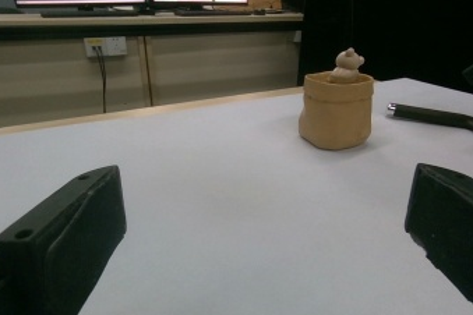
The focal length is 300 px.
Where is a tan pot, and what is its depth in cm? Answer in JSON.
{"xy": [335, 116], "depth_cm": 32.9}
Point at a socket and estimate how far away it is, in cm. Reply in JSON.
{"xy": [112, 43], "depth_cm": 132.9}
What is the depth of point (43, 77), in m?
1.28
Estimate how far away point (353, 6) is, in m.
1.38
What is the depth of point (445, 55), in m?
1.01
